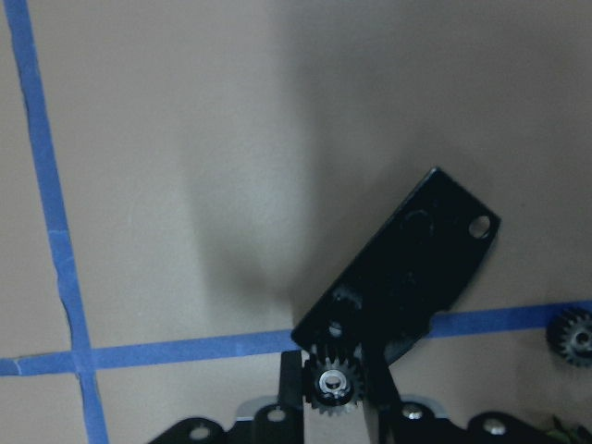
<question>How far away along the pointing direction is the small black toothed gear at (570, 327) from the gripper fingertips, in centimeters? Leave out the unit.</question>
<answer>1.3</answer>
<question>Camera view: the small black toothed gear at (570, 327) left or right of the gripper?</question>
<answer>right</answer>
